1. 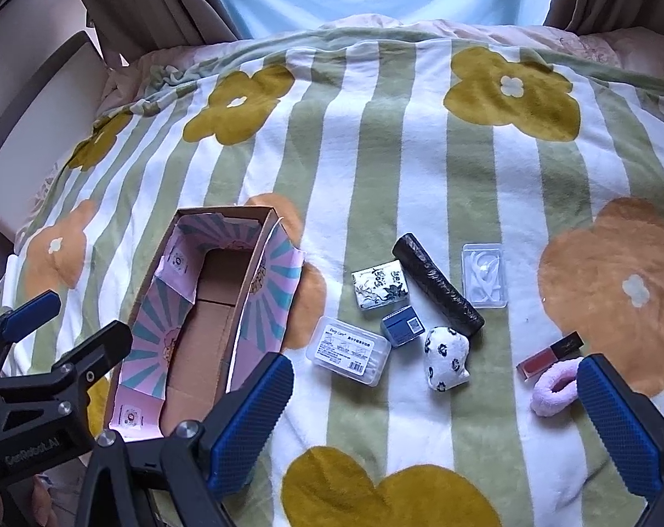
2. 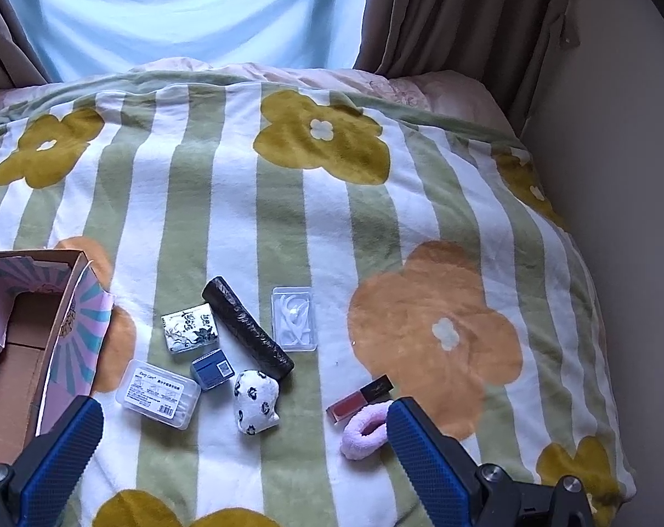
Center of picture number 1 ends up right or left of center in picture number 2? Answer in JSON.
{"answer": "left"}
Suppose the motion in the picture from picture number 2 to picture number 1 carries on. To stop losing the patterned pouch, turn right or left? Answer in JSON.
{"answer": "right"}
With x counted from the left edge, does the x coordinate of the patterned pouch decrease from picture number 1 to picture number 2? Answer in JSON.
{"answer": "yes"}
